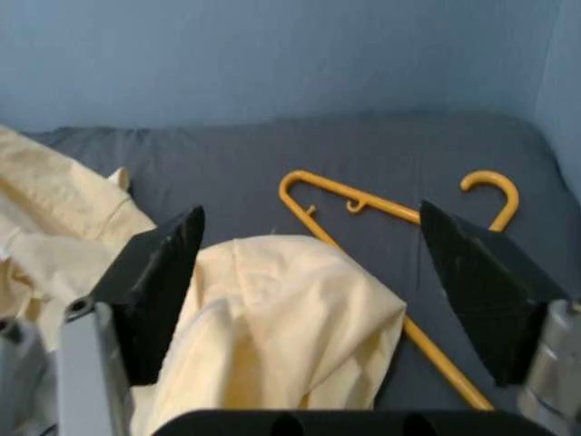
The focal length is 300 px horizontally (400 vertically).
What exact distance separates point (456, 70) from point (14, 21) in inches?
44.49

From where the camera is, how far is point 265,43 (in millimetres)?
592

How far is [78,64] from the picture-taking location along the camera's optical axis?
816 millimetres

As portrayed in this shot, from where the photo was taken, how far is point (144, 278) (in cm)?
8.2

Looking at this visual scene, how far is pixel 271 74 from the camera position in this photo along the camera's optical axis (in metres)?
0.62

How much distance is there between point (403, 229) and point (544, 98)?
0.31 metres

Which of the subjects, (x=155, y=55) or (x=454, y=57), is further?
(x=155, y=55)

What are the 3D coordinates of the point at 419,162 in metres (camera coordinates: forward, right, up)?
(0.421, 0.188, 0.061)

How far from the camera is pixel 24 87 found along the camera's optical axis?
95.6 centimetres

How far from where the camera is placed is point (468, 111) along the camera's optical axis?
0.51m

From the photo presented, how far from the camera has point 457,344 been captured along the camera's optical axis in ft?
0.88

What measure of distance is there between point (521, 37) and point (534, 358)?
517mm

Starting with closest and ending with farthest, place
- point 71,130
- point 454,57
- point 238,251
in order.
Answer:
point 238,251, point 454,57, point 71,130

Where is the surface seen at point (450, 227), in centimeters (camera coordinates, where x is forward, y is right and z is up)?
(10.5, 5.8, -0.2)

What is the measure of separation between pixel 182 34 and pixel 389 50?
0.44 metres

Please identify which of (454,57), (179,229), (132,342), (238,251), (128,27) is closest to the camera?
(132,342)

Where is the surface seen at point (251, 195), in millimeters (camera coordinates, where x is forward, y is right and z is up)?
(476, -58, 29)

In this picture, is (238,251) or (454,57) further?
(454,57)

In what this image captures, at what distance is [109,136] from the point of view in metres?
0.83

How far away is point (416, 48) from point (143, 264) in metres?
0.54

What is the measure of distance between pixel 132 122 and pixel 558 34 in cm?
93.1

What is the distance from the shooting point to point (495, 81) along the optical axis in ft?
1.57

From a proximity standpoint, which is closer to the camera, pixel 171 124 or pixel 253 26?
pixel 253 26
